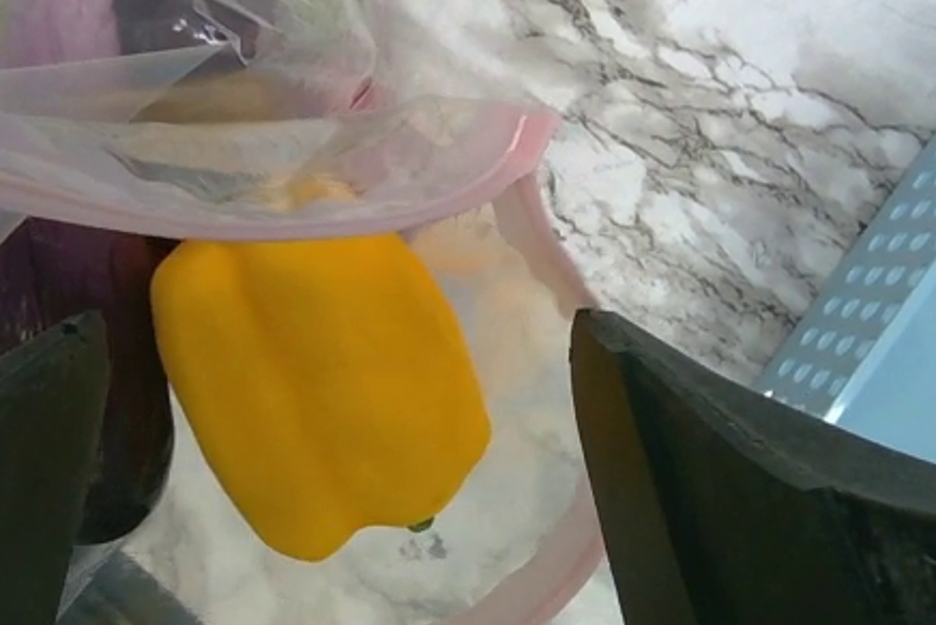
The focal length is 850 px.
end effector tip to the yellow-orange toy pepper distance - 0.034 m
